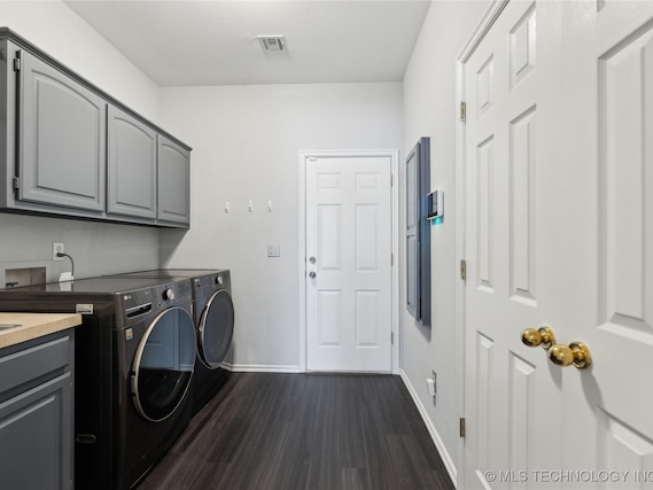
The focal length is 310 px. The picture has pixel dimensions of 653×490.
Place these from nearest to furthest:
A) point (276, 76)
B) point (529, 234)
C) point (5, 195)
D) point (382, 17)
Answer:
point (529, 234), point (5, 195), point (382, 17), point (276, 76)

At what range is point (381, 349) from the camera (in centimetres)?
283

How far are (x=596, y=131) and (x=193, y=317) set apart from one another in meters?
2.13

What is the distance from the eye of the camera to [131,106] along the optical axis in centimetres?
256

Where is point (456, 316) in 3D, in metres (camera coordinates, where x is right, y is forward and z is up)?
(0.62, 1.50, -0.34)

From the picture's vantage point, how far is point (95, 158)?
176 cm

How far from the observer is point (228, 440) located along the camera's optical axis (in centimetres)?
186

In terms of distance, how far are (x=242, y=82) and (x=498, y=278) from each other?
2723 mm

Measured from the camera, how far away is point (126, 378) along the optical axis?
141cm

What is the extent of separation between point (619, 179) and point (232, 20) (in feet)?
7.68

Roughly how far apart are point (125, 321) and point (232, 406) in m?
1.20

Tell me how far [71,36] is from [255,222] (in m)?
1.74

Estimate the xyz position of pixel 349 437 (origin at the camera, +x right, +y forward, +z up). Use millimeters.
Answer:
(138, 1888, -1168)

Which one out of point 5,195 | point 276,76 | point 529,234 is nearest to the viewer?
point 529,234

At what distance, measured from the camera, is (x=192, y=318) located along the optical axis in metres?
2.01

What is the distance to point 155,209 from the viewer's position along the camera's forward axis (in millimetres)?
2342

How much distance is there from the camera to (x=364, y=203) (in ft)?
9.32

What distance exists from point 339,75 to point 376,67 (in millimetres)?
333

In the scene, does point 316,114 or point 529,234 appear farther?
point 316,114

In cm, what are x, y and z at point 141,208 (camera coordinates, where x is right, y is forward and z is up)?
(-129, 218, 26)

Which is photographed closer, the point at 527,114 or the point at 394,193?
the point at 527,114

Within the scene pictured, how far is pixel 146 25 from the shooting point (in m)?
2.15
